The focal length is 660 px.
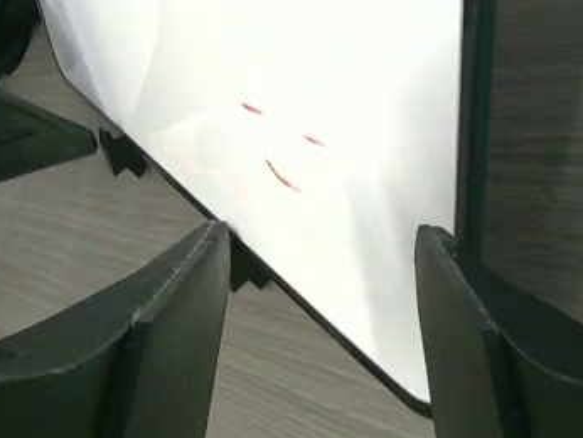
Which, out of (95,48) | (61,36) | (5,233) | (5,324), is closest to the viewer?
(95,48)

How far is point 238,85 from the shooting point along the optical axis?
0.788 feet

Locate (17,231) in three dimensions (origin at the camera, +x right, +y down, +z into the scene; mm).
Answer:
(-224, 9, 556)

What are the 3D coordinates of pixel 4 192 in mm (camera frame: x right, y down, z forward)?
(-253, -24, 597)

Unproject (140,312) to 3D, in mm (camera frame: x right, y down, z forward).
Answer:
(-21, 13, 94)

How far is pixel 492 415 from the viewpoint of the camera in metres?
0.081

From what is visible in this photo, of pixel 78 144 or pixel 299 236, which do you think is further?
pixel 78 144

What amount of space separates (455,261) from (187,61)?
0.612ft

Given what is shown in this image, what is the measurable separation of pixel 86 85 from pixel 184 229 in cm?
12.8

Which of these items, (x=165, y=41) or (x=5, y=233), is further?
(x=5, y=233)

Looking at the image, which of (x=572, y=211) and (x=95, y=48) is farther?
(x=95, y=48)

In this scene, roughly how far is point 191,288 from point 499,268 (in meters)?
0.155

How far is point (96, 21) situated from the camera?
1.179 feet

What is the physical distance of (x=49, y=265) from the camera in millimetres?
499

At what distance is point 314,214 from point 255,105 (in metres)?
0.045

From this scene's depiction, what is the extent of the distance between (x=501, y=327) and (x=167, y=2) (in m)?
0.220

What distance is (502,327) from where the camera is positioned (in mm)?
86

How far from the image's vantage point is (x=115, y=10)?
325mm

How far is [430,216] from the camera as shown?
0.173m

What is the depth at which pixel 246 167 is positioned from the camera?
26.4cm

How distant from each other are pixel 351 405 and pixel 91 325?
203 millimetres

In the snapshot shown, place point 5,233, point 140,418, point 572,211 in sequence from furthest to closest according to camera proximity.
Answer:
point 5,233
point 572,211
point 140,418

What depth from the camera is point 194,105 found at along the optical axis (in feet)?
0.931
